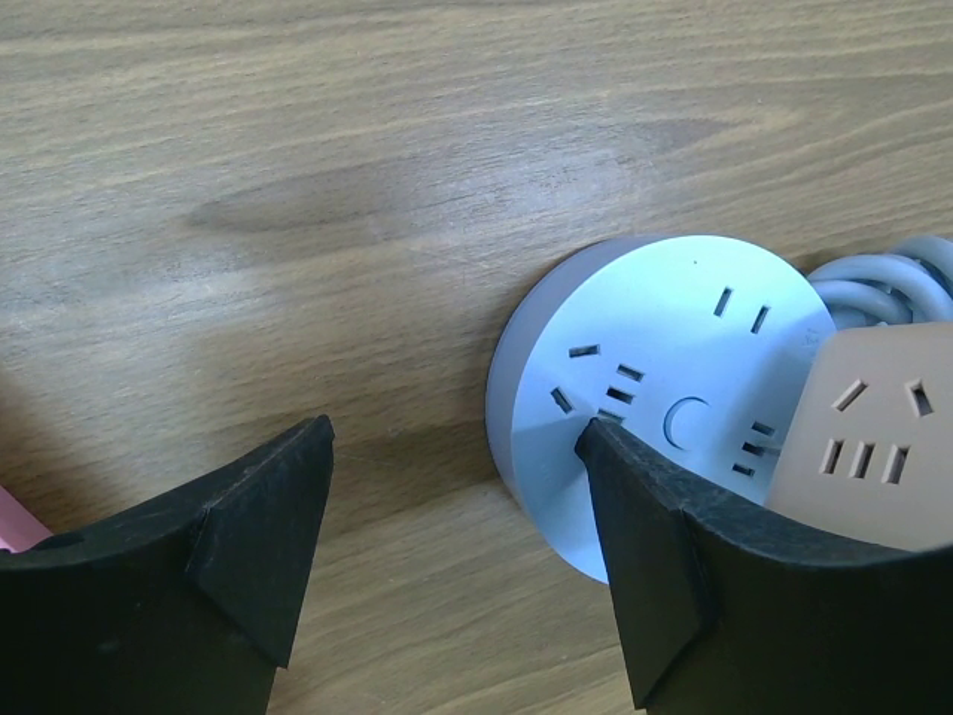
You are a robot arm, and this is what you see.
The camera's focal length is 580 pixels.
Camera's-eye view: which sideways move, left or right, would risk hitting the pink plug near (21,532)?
left
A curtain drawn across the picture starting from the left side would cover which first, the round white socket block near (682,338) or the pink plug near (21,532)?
the pink plug
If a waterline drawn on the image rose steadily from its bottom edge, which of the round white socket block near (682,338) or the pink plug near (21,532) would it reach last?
the round white socket block
